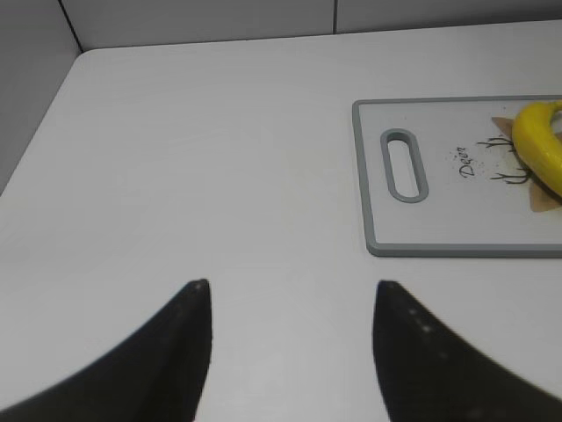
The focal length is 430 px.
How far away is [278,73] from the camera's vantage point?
60.2cm

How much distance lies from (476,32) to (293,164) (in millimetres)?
375

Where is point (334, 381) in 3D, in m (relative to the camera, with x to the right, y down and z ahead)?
(0.038, 0.139, 0.330)

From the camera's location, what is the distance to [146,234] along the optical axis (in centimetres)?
43.2

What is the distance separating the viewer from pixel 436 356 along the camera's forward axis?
8.0 cm

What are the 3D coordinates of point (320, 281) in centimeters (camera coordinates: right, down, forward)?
(3.3, 7.4, 38.6)

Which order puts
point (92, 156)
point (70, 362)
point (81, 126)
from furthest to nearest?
point (81, 126)
point (92, 156)
point (70, 362)

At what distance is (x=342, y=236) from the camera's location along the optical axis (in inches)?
16.42

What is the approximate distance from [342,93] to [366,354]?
0.342m

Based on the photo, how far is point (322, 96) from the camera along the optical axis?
22.11 inches

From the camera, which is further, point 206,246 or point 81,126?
point 81,126

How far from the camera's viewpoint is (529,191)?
1.423 ft

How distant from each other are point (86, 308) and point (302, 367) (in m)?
0.197

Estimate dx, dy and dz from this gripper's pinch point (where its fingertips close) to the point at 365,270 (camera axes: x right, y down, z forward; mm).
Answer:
(72, 33, 271)

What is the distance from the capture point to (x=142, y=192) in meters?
0.469

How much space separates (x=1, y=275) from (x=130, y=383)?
41.8 cm

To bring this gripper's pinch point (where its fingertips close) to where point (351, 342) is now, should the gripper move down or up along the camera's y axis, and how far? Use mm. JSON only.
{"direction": "down", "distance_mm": 83}

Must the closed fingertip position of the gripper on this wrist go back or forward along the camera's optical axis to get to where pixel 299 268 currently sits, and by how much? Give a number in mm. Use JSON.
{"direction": "forward", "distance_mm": 276}

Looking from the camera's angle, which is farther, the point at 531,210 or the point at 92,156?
the point at 92,156

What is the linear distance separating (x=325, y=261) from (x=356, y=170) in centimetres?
12.2

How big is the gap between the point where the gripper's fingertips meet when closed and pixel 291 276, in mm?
274

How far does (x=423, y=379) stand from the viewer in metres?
0.082

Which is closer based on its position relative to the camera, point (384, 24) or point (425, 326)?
point (425, 326)

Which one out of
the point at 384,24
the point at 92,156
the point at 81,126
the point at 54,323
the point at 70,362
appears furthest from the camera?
the point at 384,24

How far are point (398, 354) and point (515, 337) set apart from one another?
11.91 inches

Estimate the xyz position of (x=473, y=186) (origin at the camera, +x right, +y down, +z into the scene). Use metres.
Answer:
(0.193, -0.012, 0.441)

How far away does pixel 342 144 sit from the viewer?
1.641ft
